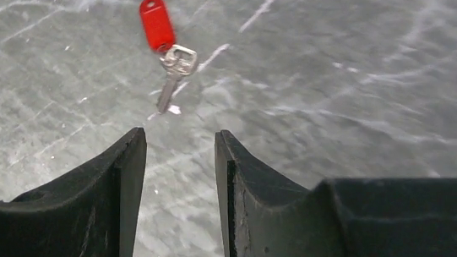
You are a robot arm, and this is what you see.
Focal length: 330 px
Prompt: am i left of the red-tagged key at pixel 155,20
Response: no

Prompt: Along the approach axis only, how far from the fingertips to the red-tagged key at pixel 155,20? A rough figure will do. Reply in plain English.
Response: I'd say 128 millimetres.

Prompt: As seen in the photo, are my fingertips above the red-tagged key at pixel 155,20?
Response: No.

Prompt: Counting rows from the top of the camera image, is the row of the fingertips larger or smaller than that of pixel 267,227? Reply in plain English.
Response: The row number is smaller for the fingertips.

